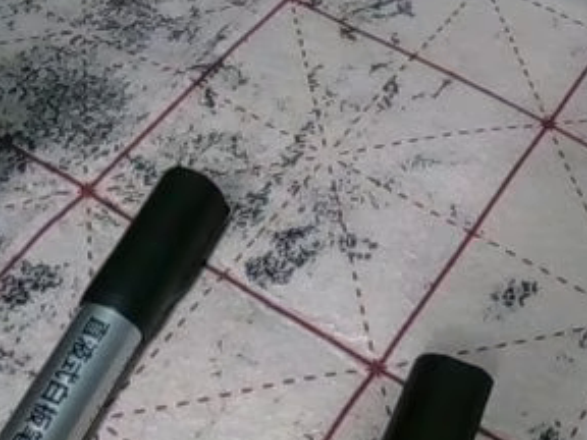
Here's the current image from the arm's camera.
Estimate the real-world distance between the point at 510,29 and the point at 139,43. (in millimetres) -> roughly 124 mm
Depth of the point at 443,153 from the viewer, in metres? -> The depth is 0.239 m.
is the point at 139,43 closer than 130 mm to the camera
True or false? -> false
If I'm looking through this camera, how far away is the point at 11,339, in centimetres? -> Roughly 21.1 cm from the viewpoint.
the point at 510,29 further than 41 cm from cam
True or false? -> false
